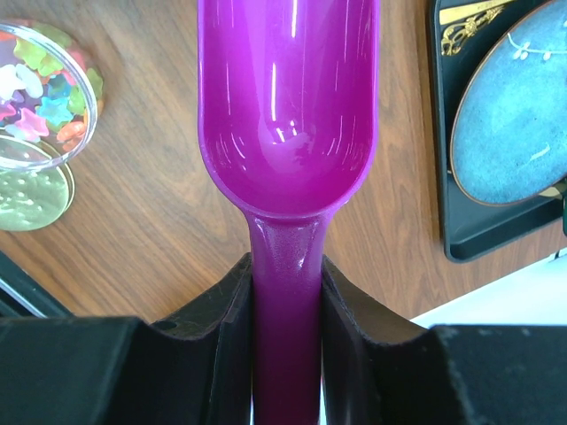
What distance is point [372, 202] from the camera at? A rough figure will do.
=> It's about 39 centimetres away.
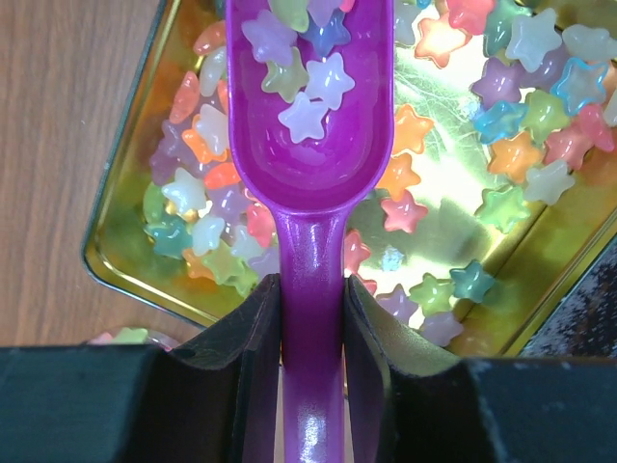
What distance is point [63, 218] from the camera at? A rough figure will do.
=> It's about 20 centimetres away.
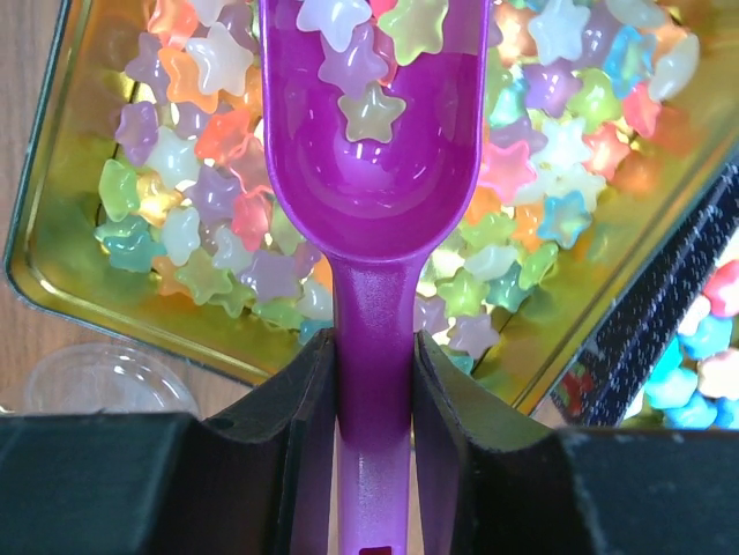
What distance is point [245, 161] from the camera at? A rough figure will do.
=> It's about 16 centimetres away.
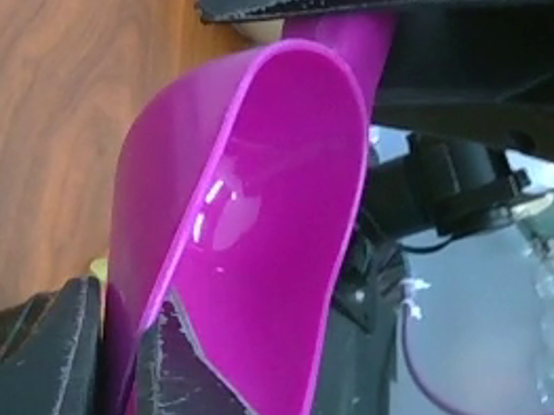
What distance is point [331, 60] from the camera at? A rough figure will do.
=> It's about 18 centimetres away.
